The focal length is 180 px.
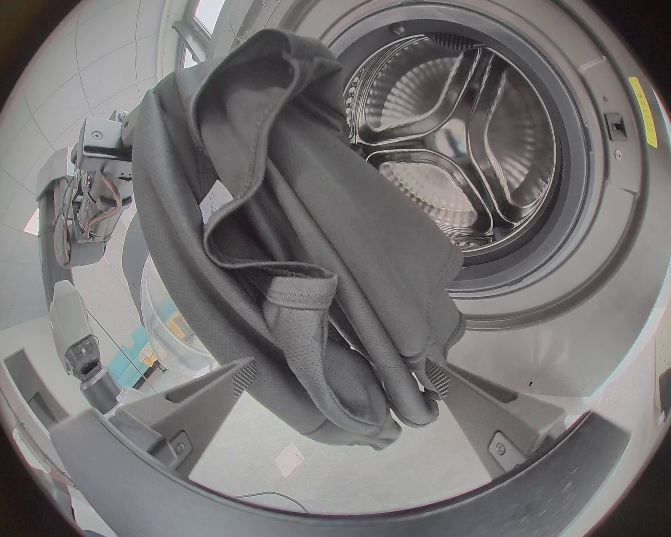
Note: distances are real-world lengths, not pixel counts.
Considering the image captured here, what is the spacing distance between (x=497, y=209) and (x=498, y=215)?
0.050 ft

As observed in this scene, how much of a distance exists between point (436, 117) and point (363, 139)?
212mm

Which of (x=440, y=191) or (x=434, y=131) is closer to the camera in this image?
(x=434, y=131)

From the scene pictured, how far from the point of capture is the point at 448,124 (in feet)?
0.911

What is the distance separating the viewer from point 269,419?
0.525m

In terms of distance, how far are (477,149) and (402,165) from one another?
7.60 inches

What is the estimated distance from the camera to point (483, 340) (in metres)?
0.221

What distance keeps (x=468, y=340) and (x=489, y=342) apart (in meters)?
0.034

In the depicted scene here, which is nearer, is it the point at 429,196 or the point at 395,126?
the point at 395,126

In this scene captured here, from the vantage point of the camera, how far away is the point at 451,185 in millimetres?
375

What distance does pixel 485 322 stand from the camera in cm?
20.3

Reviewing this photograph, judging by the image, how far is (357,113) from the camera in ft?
1.326

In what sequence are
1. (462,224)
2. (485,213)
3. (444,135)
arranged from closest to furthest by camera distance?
(444,135) < (485,213) < (462,224)

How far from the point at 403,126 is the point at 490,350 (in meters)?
0.495

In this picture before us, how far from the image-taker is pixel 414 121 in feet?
1.058

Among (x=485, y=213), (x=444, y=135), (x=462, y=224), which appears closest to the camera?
(x=444, y=135)

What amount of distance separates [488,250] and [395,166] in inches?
13.58

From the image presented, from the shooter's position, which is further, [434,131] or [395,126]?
[395,126]

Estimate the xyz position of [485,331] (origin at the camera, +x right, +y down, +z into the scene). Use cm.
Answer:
(21.5, 9.2, 20.9)

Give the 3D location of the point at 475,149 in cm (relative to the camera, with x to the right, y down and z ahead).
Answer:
(28.7, -24.5, 27.5)

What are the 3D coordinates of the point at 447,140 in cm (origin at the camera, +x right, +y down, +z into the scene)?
(23.9, -27.3, 30.2)

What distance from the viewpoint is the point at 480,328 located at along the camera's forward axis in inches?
8.40

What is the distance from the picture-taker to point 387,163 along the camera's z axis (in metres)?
0.451
